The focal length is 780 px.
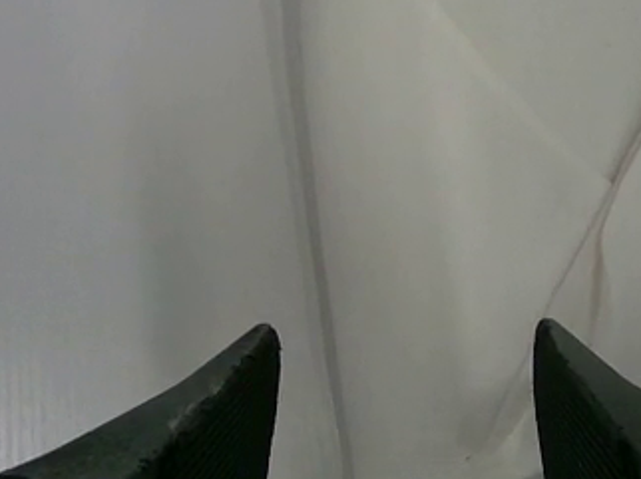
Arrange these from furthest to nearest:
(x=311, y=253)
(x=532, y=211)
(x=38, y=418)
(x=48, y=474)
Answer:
(x=532, y=211) → (x=311, y=253) → (x=38, y=418) → (x=48, y=474)

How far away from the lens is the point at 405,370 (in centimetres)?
28.7

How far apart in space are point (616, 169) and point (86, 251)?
214 millimetres

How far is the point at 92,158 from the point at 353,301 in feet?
0.337

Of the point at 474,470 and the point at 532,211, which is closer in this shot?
the point at 474,470

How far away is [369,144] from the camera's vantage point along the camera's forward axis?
29.8cm

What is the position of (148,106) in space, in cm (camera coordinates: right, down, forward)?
(-5.9, -4.7, 28.1)

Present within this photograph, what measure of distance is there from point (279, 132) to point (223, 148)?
0.070 ft

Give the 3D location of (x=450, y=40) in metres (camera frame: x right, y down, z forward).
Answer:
(0.053, -0.081, 0.314)

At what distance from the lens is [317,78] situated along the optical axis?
11.70 inches

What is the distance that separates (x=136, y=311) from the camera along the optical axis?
0.269 m

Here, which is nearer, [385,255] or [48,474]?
[48,474]

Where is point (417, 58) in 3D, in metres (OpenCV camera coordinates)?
(0.039, -0.072, 0.309)

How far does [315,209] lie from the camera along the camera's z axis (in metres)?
0.288

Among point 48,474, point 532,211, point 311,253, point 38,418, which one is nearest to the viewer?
point 48,474

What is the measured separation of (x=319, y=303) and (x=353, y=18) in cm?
11.2

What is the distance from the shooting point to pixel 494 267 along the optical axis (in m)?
0.302

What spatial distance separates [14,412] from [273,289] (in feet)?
0.298

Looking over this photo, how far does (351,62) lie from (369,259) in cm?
7.7

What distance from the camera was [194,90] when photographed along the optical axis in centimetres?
28.5

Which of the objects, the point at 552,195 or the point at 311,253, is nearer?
the point at 311,253

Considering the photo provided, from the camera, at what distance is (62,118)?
0.897 ft

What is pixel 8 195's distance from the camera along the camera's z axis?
0.870 feet
